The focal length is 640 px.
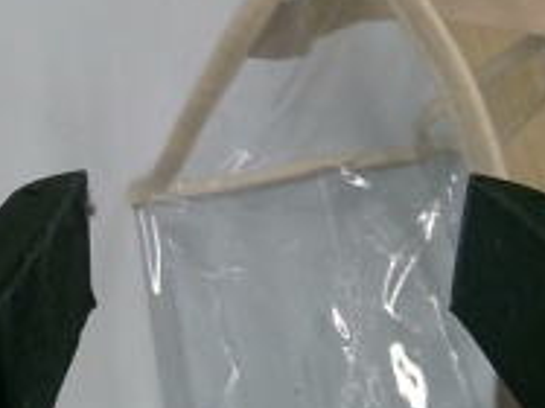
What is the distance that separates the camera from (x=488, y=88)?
0.321 m

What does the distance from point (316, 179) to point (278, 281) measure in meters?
0.064

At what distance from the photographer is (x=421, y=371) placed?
1.071 feet

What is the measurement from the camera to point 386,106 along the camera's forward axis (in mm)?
389

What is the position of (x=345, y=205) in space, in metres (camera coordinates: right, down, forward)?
(0.039, 0.000, 0.356)

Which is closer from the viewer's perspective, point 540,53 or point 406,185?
point 540,53

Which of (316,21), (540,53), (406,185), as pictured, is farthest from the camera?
(406,185)

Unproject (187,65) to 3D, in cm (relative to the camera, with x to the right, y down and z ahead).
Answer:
(-5.1, -8.3, 37.5)

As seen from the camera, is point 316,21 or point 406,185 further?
point 406,185

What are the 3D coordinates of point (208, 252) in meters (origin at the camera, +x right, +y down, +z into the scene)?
(-0.034, 0.025, 0.330)

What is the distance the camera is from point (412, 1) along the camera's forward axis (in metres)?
0.162

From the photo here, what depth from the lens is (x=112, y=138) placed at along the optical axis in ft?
1.133

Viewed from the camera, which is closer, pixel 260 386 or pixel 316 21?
pixel 316 21

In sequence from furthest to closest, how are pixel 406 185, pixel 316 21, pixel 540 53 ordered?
pixel 406 185 → pixel 540 53 → pixel 316 21

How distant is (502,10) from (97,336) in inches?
9.27

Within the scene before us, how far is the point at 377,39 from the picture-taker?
409 millimetres

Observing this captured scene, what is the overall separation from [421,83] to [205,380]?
22.4 cm

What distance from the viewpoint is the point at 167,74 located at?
36.9cm

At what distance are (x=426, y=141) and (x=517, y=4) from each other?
0.394 feet

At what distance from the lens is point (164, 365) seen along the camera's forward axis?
0.303 meters

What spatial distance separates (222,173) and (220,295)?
6.9 cm

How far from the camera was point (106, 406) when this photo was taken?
0.952 feet

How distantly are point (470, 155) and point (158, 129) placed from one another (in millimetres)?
230
